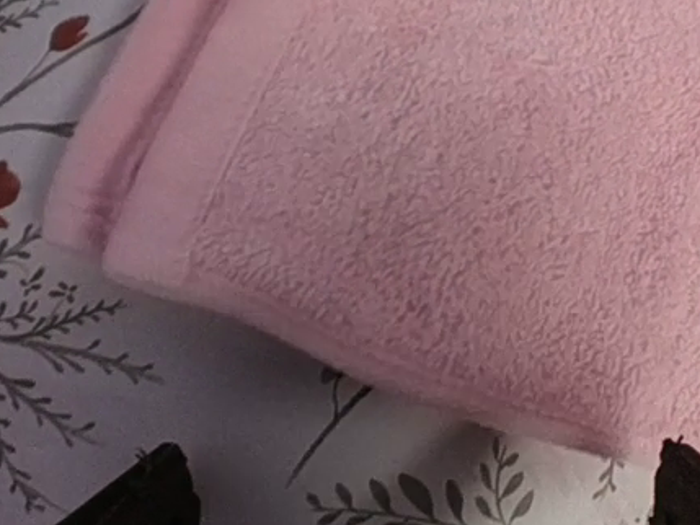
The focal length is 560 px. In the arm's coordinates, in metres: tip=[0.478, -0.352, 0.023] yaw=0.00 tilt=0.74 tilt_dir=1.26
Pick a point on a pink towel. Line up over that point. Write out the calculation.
Pink towel: pixel (454, 114)
Going straight down, the gripper lands at: (403, 463)
Error right in the image ≈ 0.010 m
Error up in the image ≈ 0.077 m
Image right, in the arm's axes = (cos(yaw), sin(yaw)) = (cos(0.00), sin(0.00)) = (1.000, 0.000)
Image up, in the arm's axes = (-sin(yaw), cos(yaw)) = (0.000, 1.000)
Move = error right · image right + error up · image up = 0.010 · (1.000, 0.000) + 0.077 · (0.000, 1.000) = (0.010, 0.077) m
New position = tip + move = (0.478, -0.352) + (0.010, 0.077) = (0.488, -0.275) m
Length of the move = √(0.010² + 0.077²) = 0.078 m
Lined up before moving (within 0.02 m)? 0.078 ≥ 0.02, so no
